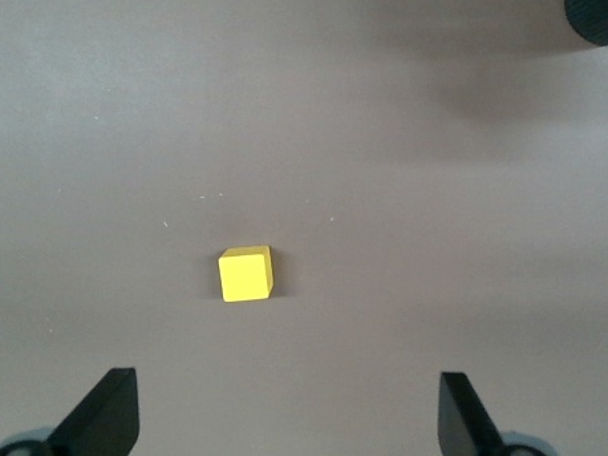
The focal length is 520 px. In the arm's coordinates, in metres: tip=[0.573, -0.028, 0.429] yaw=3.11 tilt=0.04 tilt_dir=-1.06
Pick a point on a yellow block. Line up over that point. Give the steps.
Yellow block: at (246, 265)
Spot straight below the gripper: (322, 218)
Offset right in the image ≈ -0.081 m
Offset up in the image ≈ -0.044 m
Image right, in the arm's axes = (cos(yaw), sin(yaw)) = (cos(3.11), sin(3.11)) = (-1.000, 0.032)
Image up, in the arm's axes = (-sin(yaw), cos(yaw)) = (-0.032, -1.000)
Move = offset right × image right + offset up × image up = -0.081 × (-1.000, 0.032) + (-0.044) × (-0.032, -1.000) = (0.082, 0.041) m
Goal = tip + move = (0.573, -0.028) + (0.082, 0.041) = (0.655, 0.013) m
Length of the move = √(0.082² + 0.041²) = 0.092 m
Lined up before the move (within 0.02 m)? 0.092 ≥ 0.02, so no
